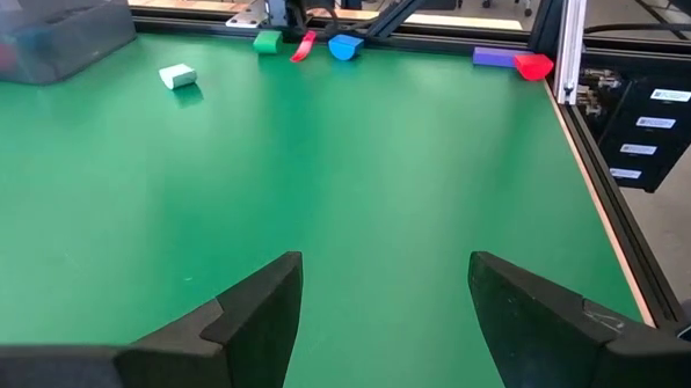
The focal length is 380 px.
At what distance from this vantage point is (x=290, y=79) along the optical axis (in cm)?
45.4

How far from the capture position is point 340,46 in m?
0.482

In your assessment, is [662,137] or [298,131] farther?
[662,137]

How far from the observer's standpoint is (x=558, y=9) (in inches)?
17.45

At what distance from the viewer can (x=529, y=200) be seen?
29.4 cm

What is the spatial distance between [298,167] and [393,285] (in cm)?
14.1

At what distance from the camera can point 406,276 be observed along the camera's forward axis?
24.1cm

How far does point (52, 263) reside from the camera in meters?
0.251

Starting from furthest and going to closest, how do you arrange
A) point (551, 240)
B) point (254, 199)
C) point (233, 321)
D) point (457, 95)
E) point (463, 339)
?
point (457, 95) > point (254, 199) > point (551, 240) > point (463, 339) > point (233, 321)

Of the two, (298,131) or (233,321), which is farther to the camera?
(298,131)

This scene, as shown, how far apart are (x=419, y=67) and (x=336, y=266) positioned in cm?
32.6

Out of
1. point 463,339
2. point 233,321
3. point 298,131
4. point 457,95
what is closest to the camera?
point 233,321

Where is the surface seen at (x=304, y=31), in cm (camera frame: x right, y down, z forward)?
(-5.8, -22.9, 53.4)

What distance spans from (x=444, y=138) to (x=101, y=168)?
1.017 feet

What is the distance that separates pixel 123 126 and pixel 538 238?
1.283 ft

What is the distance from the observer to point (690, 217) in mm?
1377

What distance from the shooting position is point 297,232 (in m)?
0.271

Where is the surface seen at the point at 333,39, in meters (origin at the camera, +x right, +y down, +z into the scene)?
(-0.015, -0.200, 0.490)

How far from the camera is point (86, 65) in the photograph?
48.9 centimetres

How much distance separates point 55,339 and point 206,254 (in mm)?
92

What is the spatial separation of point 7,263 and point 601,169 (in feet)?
1.512

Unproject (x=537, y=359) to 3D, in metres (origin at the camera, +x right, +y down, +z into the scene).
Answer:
(0.038, 0.033, 0.072)

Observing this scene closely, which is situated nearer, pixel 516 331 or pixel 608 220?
pixel 516 331
